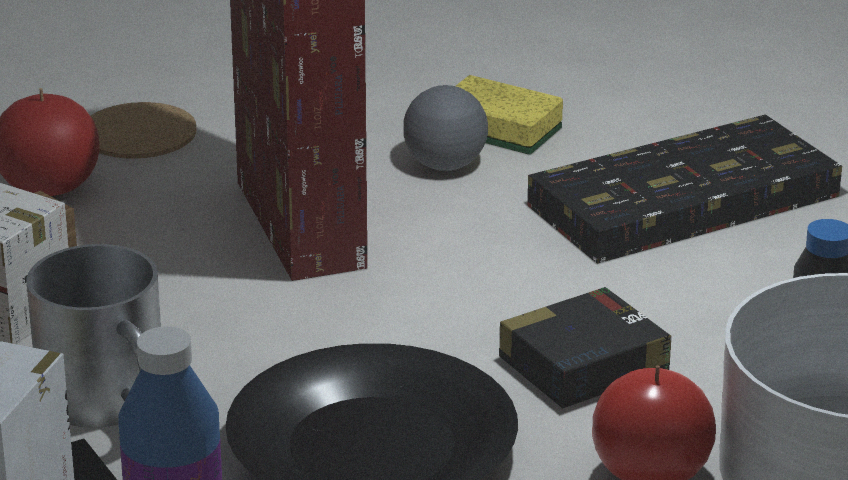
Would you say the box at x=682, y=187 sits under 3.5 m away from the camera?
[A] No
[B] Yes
B
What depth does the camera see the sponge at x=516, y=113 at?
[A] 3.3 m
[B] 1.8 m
B
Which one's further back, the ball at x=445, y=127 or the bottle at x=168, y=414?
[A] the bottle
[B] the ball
B
